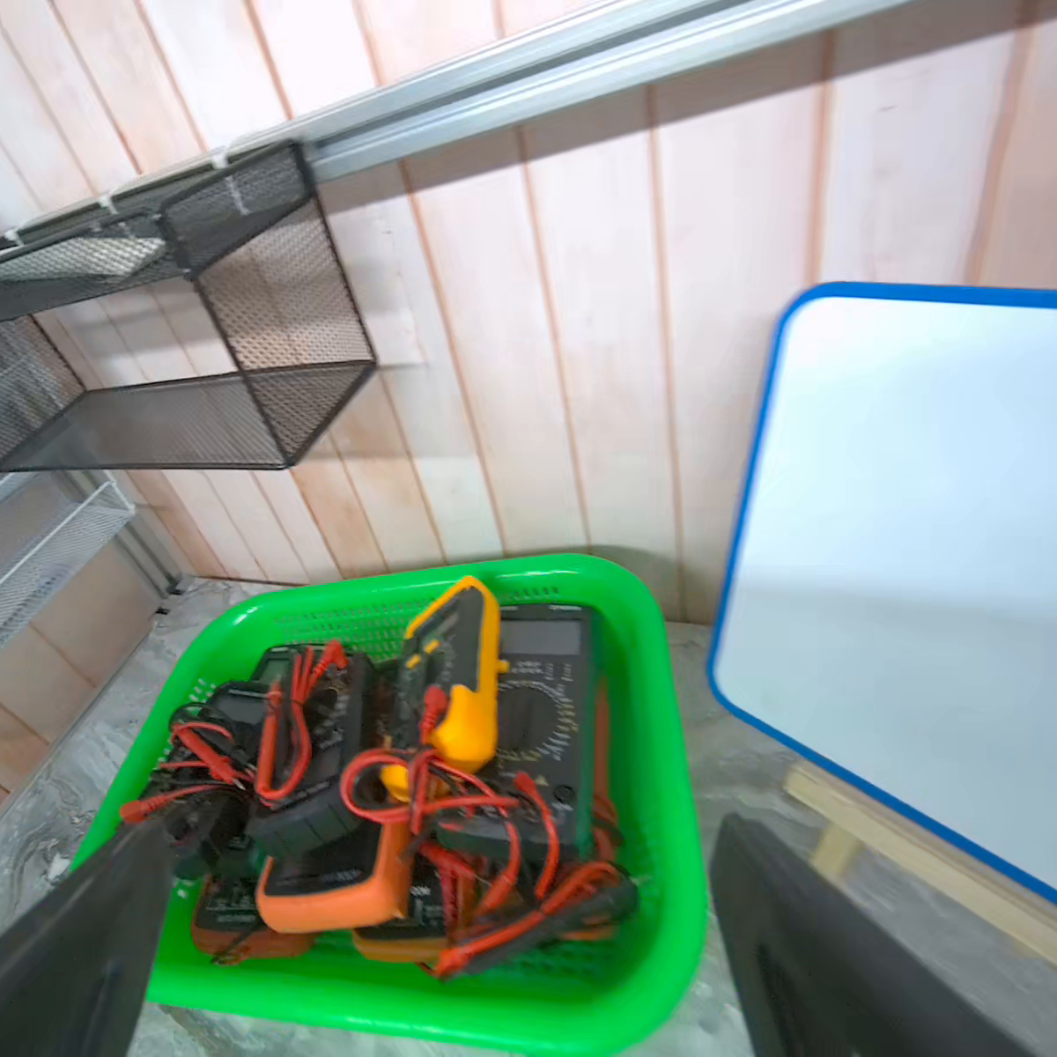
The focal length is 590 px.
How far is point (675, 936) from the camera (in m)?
0.256
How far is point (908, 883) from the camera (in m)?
0.321
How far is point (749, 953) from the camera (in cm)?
8.8
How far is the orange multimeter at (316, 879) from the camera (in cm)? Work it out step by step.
Real size ~ 8.3 cm
Edges: (257, 886), (410, 870)
Apparent size = sqrt((410 - 257)**2 + (886 - 870)**2) = 154 px
Distance from the camera = focal length * real size / apparent size = 590 * 8.3 / 154 = 31.8 cm
